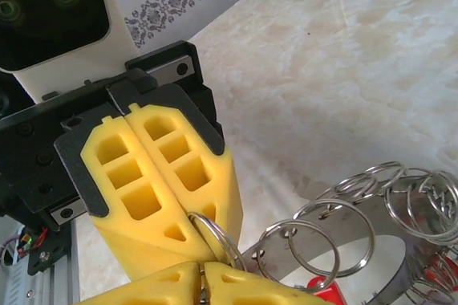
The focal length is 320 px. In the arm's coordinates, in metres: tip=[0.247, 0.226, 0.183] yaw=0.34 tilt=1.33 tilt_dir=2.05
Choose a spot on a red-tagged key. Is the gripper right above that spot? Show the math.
Red-tagged key: pixel (332, 294)
Spot straight below the gripper: (203, 276)
Gap right in the picture ≈ 0.013 m
Gap up in the picture ≈ 0.056 m, after correcting for the viewing angle (in raw pixels, the point is below the landing spot)
Picture right, in the arm's axes = (cos(yaw), sin(yaw)) = (cos(0.34), sin(0.34)) = (0.943, 0.333)
Picture up, in the arm's axes = (-sin(yaw), cos(yaw)) = (-0.333, 0.943)
Move = gap right × picture right + gap up × picture up = 0.013 × (0.943, 0.333) + 0.056 × (-0.333, 0.943) = (-0.006, 0.057) m
Target = tip + move = (0.247, 0.226) + (-0.006, 0.057) = (0.241, 0.283) m
Length of the move = √((-0.006)² + 0.057²) = 0.057 m
Lined up (within 0.02 m)? 0.057 ≥ 0.02, so no
